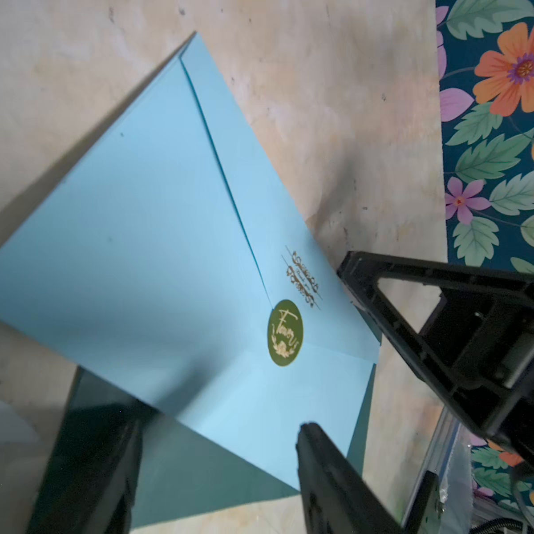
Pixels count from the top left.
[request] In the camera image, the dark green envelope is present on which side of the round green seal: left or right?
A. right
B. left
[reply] B.
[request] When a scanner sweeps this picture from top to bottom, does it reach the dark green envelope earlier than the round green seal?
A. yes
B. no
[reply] B.
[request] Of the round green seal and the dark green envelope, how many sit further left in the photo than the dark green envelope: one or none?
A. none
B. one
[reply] A.
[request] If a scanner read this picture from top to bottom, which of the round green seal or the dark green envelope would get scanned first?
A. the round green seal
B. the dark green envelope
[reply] A.
